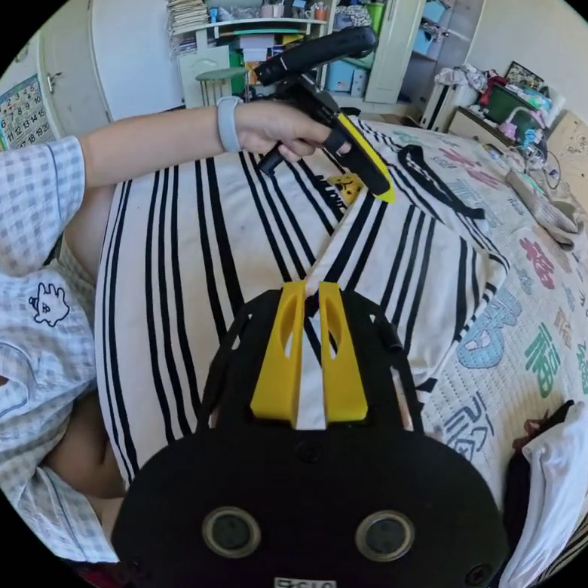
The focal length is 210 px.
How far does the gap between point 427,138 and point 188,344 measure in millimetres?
883

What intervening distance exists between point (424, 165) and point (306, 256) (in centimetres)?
39.6

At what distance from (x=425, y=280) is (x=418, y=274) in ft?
0.04

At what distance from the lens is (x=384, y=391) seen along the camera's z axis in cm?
6.2

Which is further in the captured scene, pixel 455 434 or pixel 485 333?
pixel 485 333

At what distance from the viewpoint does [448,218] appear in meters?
0.30

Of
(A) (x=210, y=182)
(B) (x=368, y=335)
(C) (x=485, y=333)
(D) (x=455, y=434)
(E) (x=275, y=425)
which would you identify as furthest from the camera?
(A) (x=210, y=182)

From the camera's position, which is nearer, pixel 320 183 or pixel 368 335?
pixel 368 335

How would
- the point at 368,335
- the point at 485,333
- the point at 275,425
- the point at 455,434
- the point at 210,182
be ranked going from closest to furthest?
the point at 275,425 < the point at 368,335 < the point at 455,434 < the point at 485,333 < the point at 210,182

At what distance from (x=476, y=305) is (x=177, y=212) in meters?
0.45

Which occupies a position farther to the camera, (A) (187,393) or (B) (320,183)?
(B) (320,183)

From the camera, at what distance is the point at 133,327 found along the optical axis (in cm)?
19.6

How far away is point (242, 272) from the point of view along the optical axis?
239mm

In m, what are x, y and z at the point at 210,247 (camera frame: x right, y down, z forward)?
(-0.104, -0.056, 0.251)

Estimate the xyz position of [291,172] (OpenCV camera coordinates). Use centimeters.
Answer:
(-0.7, -20.9, 33.2)

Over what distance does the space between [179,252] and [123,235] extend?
105 mm

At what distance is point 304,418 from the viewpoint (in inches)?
6.78

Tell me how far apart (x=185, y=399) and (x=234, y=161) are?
37.6 cm

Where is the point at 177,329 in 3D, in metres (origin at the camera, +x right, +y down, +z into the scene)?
(-0.121, 0.037, 0.202)

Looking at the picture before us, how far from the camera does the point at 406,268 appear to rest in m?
0.25

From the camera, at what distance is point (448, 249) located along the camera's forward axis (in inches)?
10.60

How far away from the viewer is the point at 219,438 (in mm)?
49

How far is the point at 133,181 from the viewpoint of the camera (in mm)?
286
